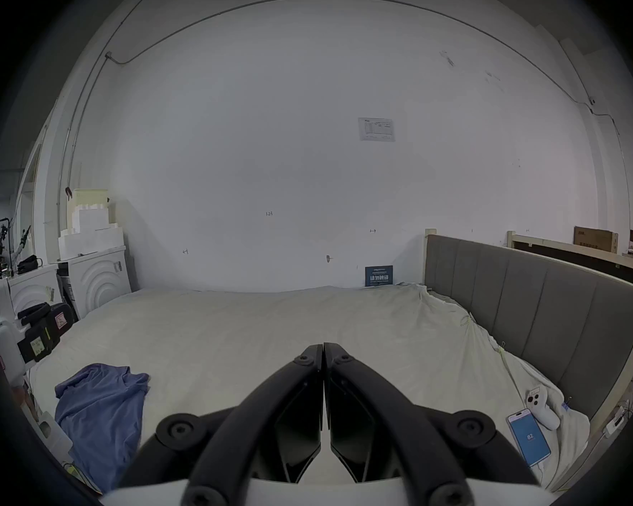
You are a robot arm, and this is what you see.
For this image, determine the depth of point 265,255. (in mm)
1230
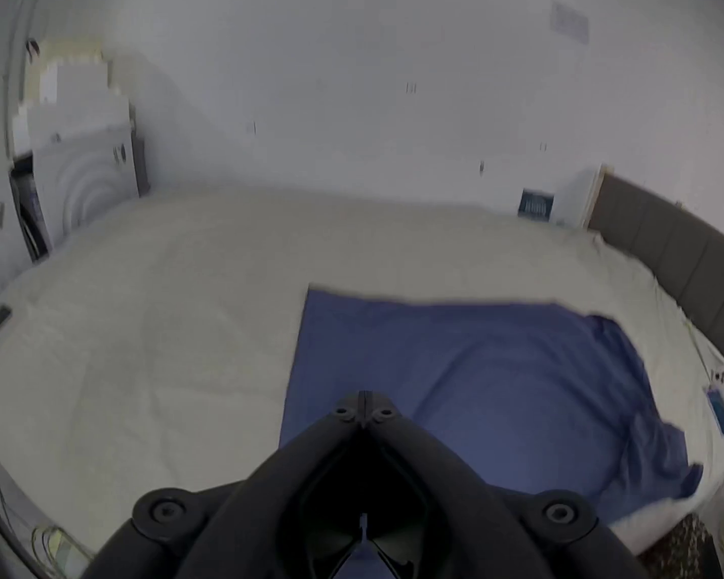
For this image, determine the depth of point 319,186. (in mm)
1158
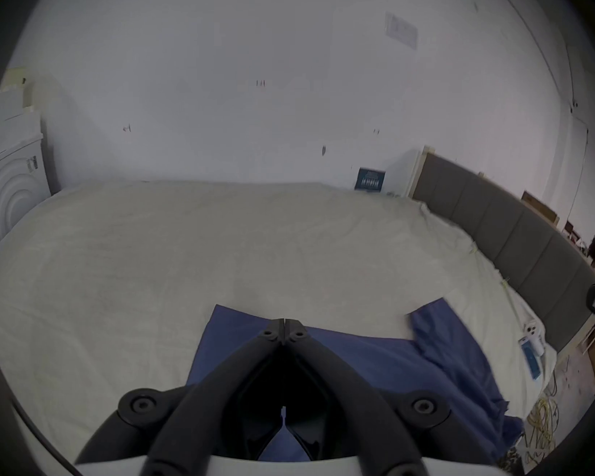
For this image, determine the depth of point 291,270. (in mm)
460
